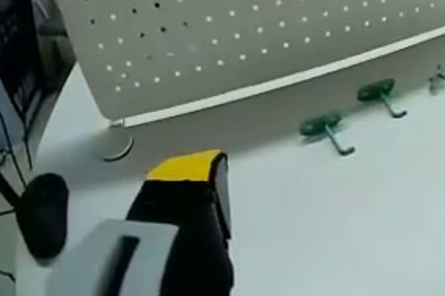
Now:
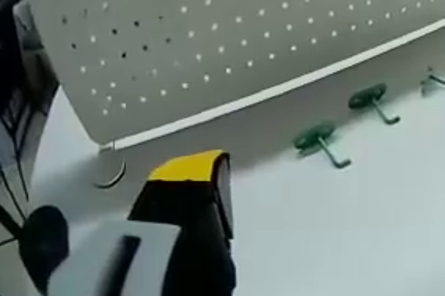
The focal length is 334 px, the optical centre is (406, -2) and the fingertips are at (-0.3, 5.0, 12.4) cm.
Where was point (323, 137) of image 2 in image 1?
[330, 126]
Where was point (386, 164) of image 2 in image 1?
[392, 156]
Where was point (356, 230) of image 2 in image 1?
[356, 217]
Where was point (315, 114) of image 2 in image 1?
[324, 104]
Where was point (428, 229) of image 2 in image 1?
[427, 220]
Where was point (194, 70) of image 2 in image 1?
[208, 54]
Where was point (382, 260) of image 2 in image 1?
[380, 248]
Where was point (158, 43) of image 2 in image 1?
[175, 25]
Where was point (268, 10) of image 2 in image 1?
[284, 1]
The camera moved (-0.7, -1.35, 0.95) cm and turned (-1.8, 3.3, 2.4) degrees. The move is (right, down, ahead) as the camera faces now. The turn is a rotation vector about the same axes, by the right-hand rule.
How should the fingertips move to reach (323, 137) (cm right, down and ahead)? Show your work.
In image 1: (330, 126)
Lens distortion: too large to triangulate
Estimated depth ≈ 28.8 cm
Right of the camera ≈ -7.8 cm
Down from the camera ≈ 13.1 cm
Offset = (right, down, depth) − fingertips = (-7.8, 13.1, 28.8) − (-0.3, 5.0, 12.4) = (-7.5, 8.1, 16.4) cm
Between the fingers? no
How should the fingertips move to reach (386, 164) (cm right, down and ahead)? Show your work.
In image 1: (392, 156)
Lens distortion: too large to triangulate
Estimated depth ≈ 26.4 cm
Right of the camera ≈ -1.8 cm
Down from the camera ≈ 14.4 cm
Offset = (right, down, depth) − fingertips = (-1.8, 14.4, 26.4) − (-0.3, 5.0, 12.4) = (-1.5, 9.4, 14.0) cm
Between the fingers? no
